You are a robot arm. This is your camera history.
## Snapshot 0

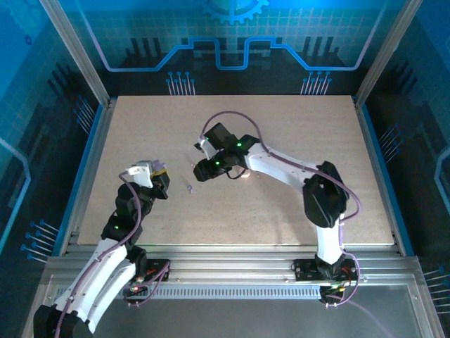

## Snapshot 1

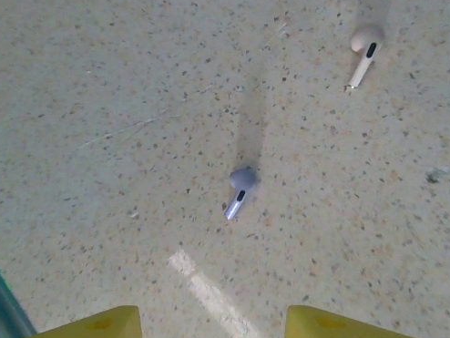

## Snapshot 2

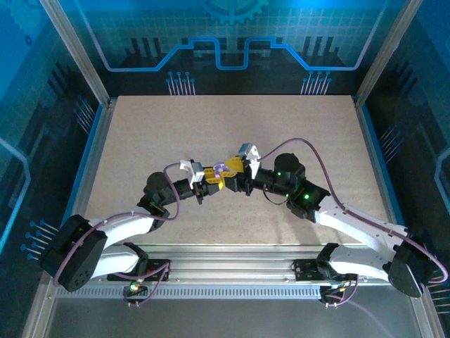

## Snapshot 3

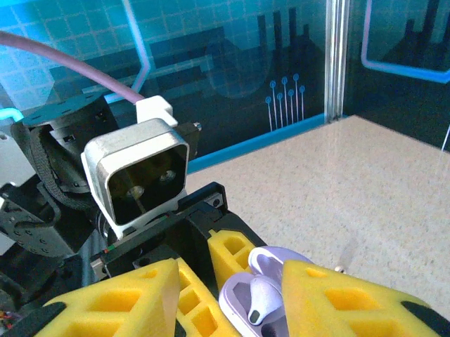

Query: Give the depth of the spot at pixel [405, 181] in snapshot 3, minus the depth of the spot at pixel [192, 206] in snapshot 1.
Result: 29.2 cm.
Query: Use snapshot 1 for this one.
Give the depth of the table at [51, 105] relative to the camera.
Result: 29.5 cm.
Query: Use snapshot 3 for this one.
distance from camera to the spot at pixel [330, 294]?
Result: 6.9 cm.
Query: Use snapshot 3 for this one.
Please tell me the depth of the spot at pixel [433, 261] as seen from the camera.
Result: 38.2 cm.
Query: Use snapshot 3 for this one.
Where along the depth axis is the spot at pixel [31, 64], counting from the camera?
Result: 52.8 cm.
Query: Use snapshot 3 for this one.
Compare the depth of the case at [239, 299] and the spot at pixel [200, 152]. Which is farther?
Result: The spot at pixel [200, 152].
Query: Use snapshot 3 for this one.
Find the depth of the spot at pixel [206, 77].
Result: 67.1 cm.
